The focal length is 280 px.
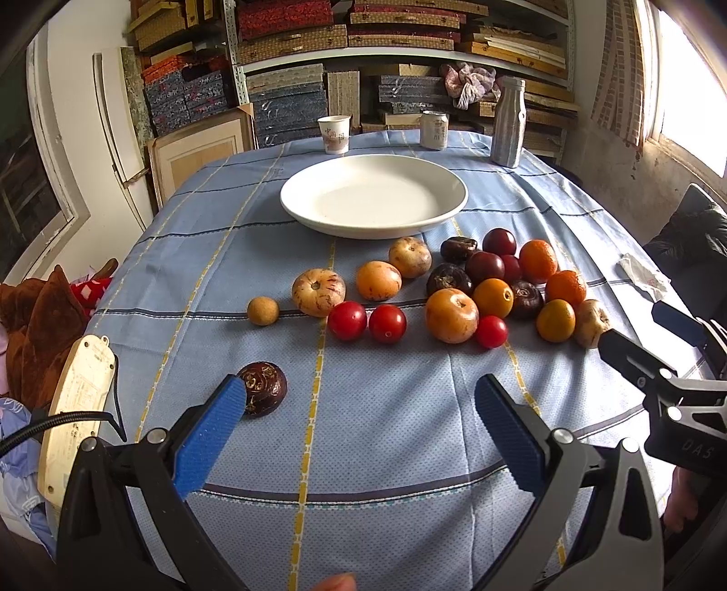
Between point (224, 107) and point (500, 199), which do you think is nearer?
point (500, 199)

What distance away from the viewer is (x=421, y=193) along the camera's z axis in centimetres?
38.8

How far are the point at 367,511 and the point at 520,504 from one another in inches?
3.65

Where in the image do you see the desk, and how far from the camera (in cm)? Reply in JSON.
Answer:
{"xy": [386, 454], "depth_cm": 15.4}

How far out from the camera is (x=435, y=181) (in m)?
0.394

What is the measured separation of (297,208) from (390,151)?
1.080ft

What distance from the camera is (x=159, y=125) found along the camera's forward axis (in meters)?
1.069

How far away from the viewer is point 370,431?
0.168 m

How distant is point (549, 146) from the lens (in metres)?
1.201

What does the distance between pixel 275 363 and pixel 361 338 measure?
74mm

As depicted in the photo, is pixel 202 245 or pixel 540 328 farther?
pixel 202 245

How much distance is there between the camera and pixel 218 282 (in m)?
0.290

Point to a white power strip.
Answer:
(75, 404)

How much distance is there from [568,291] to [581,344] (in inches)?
2.02

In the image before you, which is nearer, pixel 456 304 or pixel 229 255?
pixel 456 304

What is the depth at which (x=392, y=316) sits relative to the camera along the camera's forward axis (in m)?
0.213

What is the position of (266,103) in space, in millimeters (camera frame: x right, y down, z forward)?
(-475, -998, 1110)

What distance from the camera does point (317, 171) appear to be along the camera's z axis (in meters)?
0.417

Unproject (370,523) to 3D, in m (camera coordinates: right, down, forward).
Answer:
(0.006, 0.126, 0.121)
